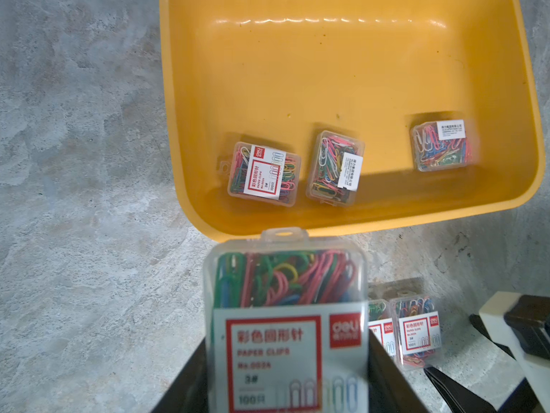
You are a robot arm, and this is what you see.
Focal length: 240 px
Pointing the fingers straight at the yellow tray near <289, 60> calls for a shift of 0.001 meters to the right and 0.099 meters up.
The fingertips would come level with the yellow tray near <289, 60> after a forward move of 0.259 meters.
